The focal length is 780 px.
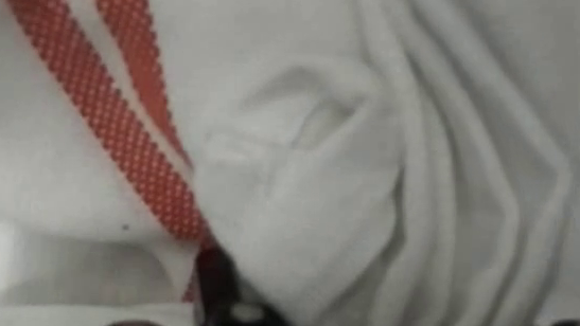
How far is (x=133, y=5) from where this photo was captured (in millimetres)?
144

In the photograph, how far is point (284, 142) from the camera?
0.14 m

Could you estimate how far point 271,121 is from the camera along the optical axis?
0.14 metres

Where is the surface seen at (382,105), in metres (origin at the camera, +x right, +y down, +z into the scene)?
(0.015, -0.010, 0.138)

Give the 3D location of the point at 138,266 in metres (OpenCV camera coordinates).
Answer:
(-0.032, 0.022, 0.163)

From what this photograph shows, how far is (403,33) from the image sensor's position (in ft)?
0.46

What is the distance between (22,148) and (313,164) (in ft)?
0.19

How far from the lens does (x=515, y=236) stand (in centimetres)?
13.8

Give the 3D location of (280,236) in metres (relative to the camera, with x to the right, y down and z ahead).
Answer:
(-0.002, 0.013, 0.135)

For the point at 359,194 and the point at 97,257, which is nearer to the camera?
the point at 359,194

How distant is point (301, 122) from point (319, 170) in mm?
11

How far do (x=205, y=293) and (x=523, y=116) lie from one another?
0.06 meters

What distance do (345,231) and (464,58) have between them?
0.118 feet

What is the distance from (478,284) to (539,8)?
0.05m

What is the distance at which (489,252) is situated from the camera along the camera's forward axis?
138 mm

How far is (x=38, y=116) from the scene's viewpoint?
0.15 metres

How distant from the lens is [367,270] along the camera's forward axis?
136mm

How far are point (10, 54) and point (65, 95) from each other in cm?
1.3

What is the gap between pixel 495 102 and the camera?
0.467ft

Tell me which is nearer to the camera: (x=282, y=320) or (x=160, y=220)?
(x=282, y=320)
